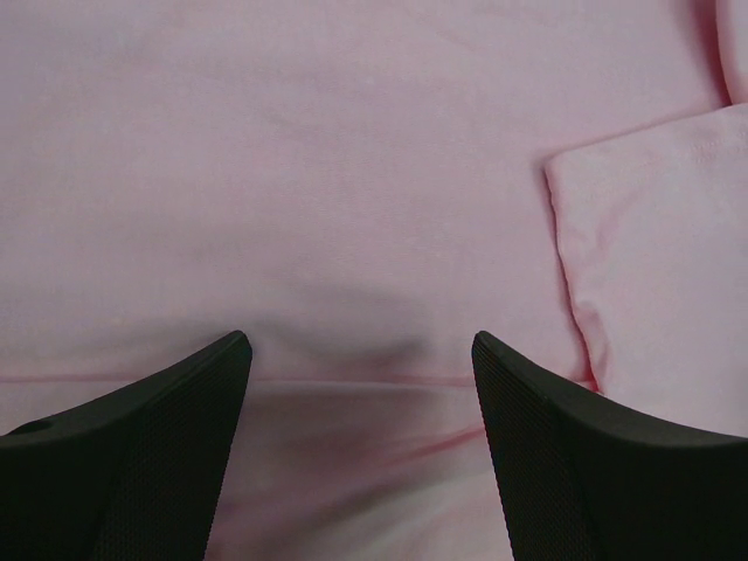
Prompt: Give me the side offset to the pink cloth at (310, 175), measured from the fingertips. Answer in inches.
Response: Probably 0.7 inches to the left.

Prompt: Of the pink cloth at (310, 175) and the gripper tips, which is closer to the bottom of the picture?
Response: The gripper tips are closer to the bottom edge than the pink cloth at (310, 175).

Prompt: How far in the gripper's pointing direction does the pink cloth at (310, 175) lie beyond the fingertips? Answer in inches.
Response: I'd say 2.2 inches.

